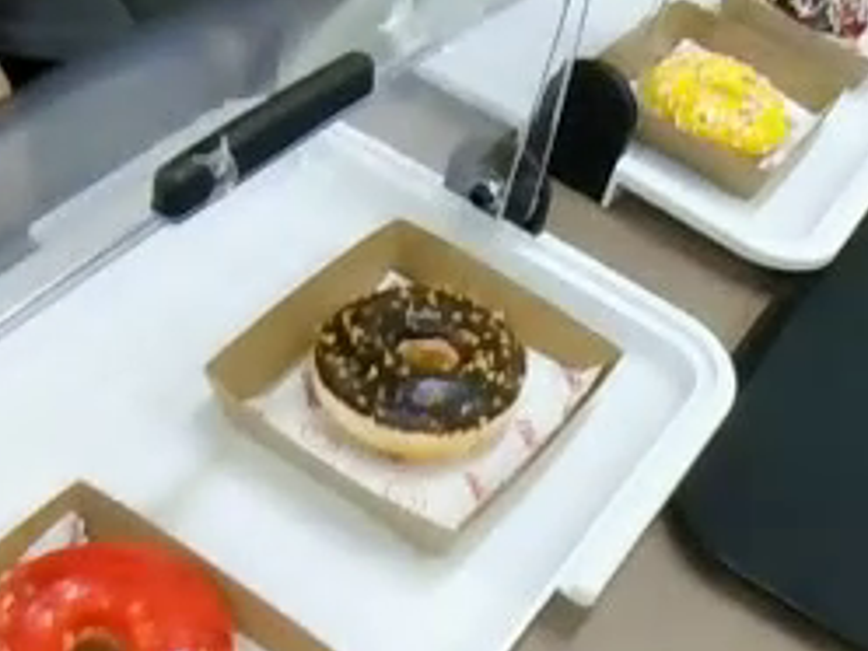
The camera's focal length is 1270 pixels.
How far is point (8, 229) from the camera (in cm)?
33.4
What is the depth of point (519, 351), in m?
0.571
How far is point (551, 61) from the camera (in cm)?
58.4
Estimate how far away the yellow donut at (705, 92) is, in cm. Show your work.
Physical size: about 8.8 cm
Edge pixels: (653, 73), (786, 126)
Size in the image = sqrt((786 - 653)^2 + (126 - 73)^2) = 143 px
Depth = focal length * physical size / size in the image = 1270 * 8.8 / 143 = 78.2 cm
